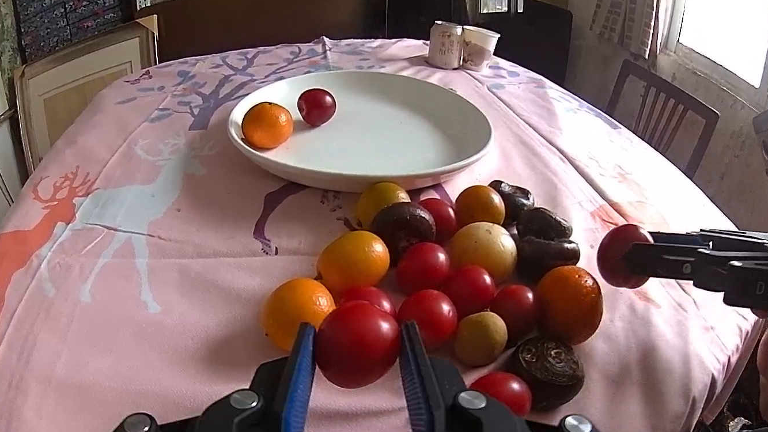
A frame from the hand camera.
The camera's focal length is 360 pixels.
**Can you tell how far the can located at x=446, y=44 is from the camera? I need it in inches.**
22.6

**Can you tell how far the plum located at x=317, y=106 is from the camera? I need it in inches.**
13.6

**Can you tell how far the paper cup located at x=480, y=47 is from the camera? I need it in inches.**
22.6

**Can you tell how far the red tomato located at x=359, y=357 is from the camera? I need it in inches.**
4.4

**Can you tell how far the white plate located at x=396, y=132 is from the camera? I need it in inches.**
14.1

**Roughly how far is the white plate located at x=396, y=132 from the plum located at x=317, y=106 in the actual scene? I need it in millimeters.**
87

